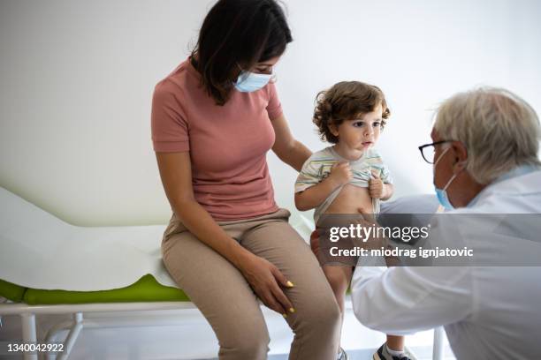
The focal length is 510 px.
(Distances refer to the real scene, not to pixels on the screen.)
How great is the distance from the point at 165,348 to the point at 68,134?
104 centimetres

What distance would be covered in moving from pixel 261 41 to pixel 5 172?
1.44 m

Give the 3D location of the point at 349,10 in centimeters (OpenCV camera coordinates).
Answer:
(36, -78, 235)

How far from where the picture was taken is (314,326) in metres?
1.47

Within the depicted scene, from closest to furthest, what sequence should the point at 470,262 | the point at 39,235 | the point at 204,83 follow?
1. the point at 470,262
2. the point at 204,83
3. the point at 39,235

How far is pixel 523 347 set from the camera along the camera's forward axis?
102cm

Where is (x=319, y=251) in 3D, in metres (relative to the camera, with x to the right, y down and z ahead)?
(0.17, 0.25, 1.78)

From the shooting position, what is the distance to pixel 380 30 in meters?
2.41

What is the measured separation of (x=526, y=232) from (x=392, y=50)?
1.55 m

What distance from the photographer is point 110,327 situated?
2.41 m

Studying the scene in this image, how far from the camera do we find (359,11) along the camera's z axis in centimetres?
236

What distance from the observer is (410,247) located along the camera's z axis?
1775 millimetres

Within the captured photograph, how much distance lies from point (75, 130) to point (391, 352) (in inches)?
63.0

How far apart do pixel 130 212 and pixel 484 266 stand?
1.76 meters

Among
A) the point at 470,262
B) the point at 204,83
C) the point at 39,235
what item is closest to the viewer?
the point at 470,262

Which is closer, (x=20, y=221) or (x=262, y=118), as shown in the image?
(x=262, y=118)

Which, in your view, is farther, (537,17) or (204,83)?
(537,17)

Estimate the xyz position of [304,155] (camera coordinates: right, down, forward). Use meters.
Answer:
(0.13, -0.09, 1.98)

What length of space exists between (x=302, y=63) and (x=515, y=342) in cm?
162

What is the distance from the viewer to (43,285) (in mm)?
1664

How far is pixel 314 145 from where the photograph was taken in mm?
2463

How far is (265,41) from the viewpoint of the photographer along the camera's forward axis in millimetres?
1468

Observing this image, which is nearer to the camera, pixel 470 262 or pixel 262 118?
pixel 470 262
